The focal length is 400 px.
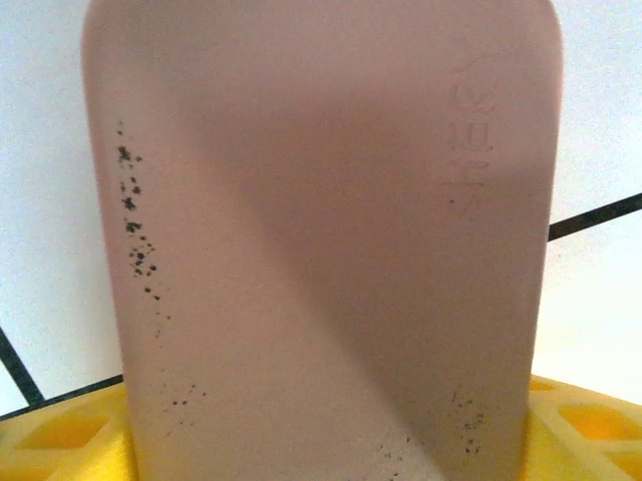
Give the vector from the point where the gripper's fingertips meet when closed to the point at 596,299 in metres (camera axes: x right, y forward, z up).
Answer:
(0.068, 0.006, 0.021)

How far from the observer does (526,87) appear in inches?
2.12

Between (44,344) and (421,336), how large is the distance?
0.083m

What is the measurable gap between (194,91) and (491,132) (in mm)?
40

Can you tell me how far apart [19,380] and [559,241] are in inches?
5.14

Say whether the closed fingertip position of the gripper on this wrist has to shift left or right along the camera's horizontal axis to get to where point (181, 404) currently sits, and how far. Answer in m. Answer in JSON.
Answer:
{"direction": "left", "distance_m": 0.024}

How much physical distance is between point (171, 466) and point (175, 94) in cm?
5.7

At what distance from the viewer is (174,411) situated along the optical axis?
61 mm

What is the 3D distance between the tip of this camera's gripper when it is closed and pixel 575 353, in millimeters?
66

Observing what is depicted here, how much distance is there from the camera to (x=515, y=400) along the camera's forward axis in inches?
2.54

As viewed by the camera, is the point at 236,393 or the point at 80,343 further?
the point at 80,343

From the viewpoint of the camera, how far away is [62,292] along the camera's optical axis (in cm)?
8.6

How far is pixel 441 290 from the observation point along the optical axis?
2.31 inches

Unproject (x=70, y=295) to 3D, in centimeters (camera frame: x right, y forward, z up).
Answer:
(-5.5, 8.6, -1.1)

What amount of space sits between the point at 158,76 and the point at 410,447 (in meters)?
0.066

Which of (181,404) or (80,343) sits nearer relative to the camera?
(181,404)

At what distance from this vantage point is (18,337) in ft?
0.287

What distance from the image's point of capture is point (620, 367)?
105mm

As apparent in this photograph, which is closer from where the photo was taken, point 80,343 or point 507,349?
point 507,349

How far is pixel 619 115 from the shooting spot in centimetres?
8.8

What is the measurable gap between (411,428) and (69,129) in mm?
85

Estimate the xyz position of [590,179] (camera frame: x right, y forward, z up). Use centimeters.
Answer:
(6.3, 9.1, 1.5)

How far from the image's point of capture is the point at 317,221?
56mm

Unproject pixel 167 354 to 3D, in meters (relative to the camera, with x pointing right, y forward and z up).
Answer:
(-0.023, 0.059, -0.016)
